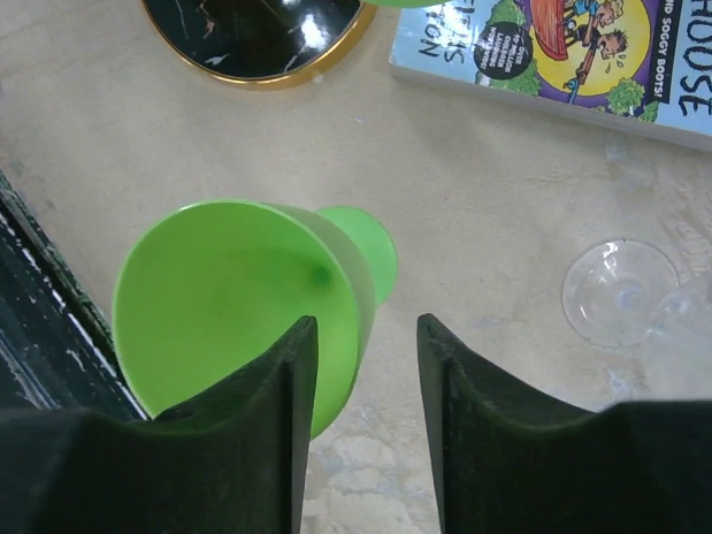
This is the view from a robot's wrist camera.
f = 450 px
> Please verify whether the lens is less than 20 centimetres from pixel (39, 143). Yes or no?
no
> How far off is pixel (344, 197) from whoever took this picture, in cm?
29.5 centimetres
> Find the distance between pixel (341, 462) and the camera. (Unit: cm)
32.4 centimetres
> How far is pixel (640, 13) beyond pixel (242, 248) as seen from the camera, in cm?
4.8 centimetres
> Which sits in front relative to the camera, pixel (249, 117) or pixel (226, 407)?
pixel (226, 407)
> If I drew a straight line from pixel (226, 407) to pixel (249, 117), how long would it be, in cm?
25.7 centimetres
